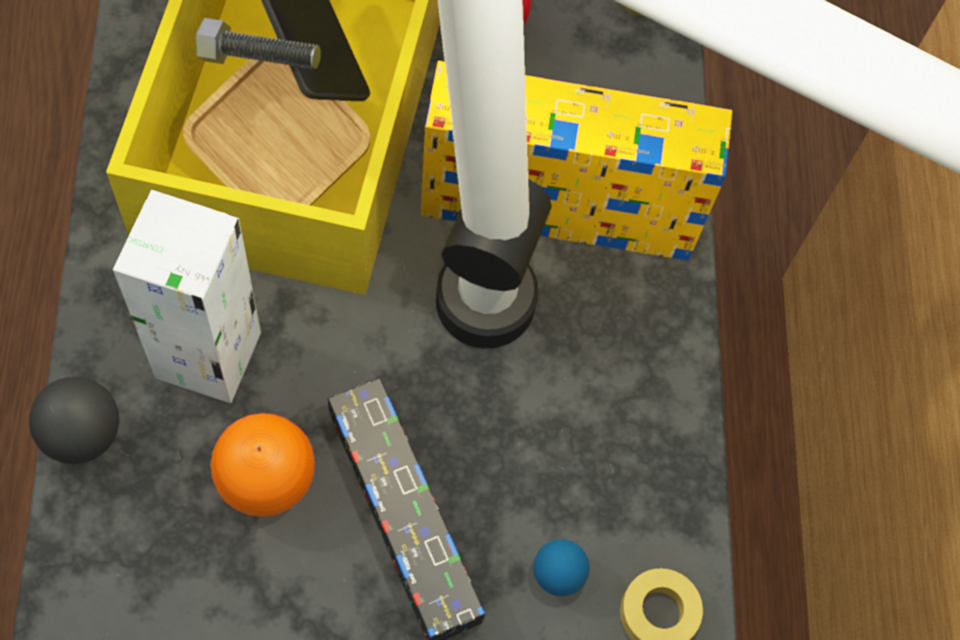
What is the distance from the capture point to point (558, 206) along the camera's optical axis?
120.3 centimetres

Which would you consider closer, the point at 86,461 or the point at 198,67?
the point at 86,461

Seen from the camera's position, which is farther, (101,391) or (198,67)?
(198,67)

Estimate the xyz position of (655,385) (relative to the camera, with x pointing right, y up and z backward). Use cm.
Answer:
(14.3, -5.3, -120.8)

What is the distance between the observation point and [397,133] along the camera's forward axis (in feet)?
3.914

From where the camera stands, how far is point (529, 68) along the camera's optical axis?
4.334ft

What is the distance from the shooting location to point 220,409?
46.35 inches

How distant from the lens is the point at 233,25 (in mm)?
1316

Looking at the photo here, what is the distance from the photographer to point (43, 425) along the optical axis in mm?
1102

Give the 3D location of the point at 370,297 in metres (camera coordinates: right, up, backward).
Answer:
(-0.090, 0.019, -1.224)

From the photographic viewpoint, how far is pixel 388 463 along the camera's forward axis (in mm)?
1132

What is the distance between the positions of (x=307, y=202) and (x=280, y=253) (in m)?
0.055

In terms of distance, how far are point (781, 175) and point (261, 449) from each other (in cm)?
117.0

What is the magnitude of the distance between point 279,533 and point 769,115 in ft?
3.946

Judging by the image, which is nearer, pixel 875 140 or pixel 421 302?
pixel 421 302

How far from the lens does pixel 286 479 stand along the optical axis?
1094 millimetres

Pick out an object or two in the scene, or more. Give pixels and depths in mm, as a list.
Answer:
- bolt [251,47]: 1178 mm
- box [601,164]: 1131 mm

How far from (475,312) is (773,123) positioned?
3.406 feet
